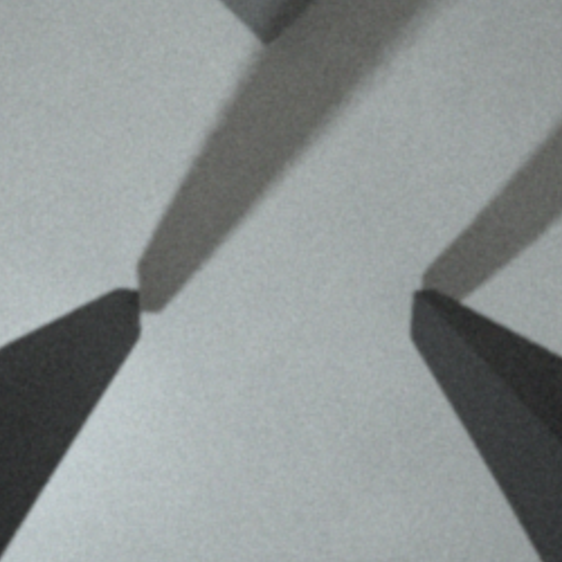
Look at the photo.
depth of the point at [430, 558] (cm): 19.8
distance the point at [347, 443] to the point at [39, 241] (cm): 12.8
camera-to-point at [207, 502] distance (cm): 18.7
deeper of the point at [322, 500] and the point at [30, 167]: point at [322, 500]
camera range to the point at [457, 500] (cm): 18.8
